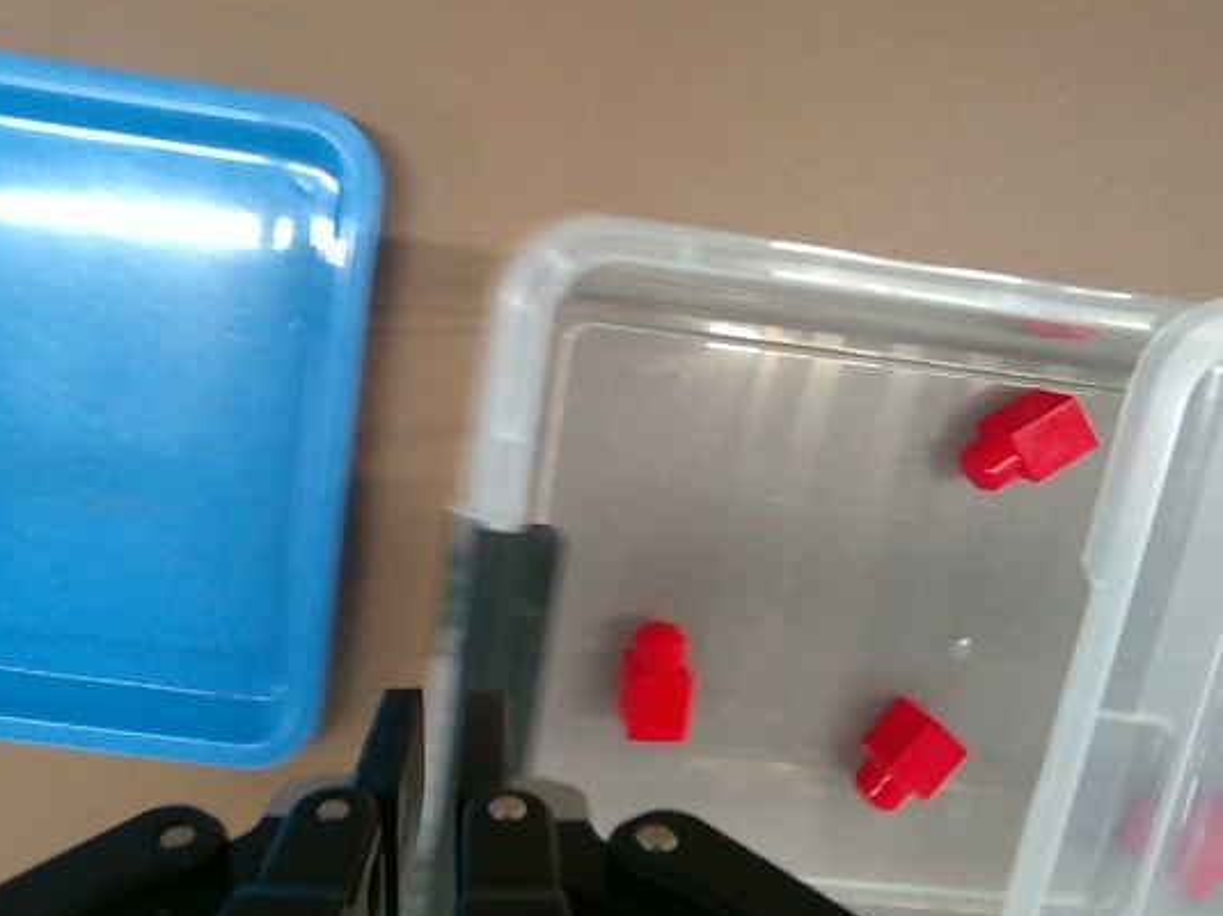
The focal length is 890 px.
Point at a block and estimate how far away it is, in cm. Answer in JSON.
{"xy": [656, 683], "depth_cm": 44.5}
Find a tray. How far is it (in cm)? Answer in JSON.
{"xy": [79, 374], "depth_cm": 44.1}
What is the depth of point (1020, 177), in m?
0.438
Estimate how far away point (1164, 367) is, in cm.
28.6
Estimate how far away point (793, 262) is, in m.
0.266
